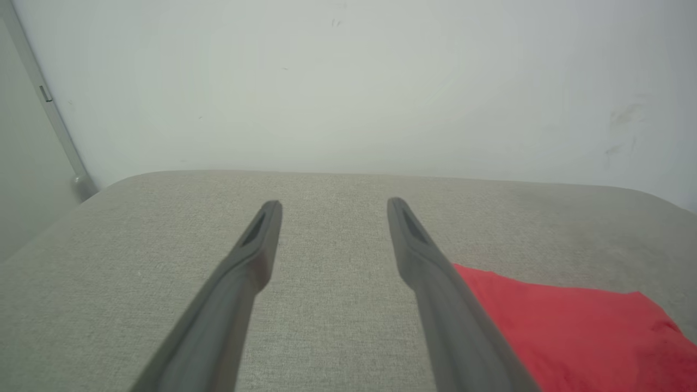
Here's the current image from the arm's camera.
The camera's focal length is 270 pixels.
Q1. Tell me if the spot at pixel x=635, y=229 is nearer to the camera than 200 millimetres.
A1. nope

Q2. From the spot at pixel x=635, y=229, how far is the spot at pixel x=500, y=134, in mm? Roughly is fine.
A2. 344

Q3. Give me the range from the camera to the spot at pixel x=592, y=205. Use mm. Roughly is fine.
A3. 445

Q4. Determine the distance from the spot at pixel x=329, y=114 to the spot at pixel x=299, y=60. Use mm. Roughly is fine.
A4. 131

Q5. Answer this for the image: the spot at pixel x=329, y=114 closer to the camera than the spot at pixel x=301, y=237?
A5. nope

Q6. What's the z-distance of the spot at pixel x=500, y=134 from the camera, in mm? Roughly is fine.
A6. 664

